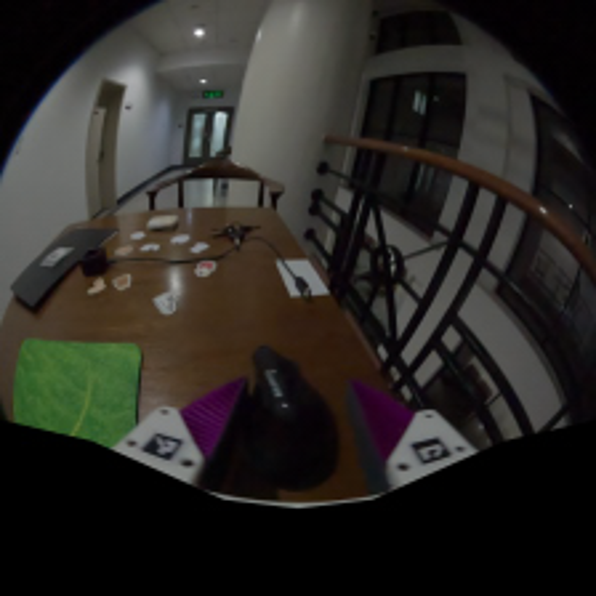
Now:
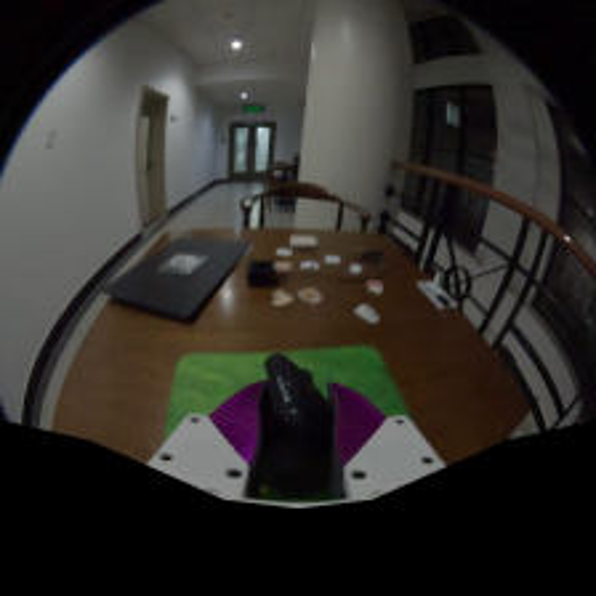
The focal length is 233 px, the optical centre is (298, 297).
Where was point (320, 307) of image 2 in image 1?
[125, 294]
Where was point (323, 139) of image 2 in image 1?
[253, 118]
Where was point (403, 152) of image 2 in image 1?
[342, 129]
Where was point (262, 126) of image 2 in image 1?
[220, 111]
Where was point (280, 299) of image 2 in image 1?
[96, 287]
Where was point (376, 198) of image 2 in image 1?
[307, 176]
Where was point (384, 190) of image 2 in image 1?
[317, 167]
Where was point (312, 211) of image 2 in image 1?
[239, 191]
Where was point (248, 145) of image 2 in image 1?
[205, 130]
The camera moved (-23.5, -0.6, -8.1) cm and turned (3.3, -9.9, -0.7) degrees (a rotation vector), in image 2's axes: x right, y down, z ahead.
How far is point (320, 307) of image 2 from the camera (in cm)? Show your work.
Same point in image 1: (125, 294)
Lens distortion: too large to triangulate
Depth by eye ~ 37.6 cm
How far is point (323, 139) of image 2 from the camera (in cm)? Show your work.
Same point in image 1: (253, 118)
Lens distortion: too large to triangulate
Depth by eye ~ 131.5 cm
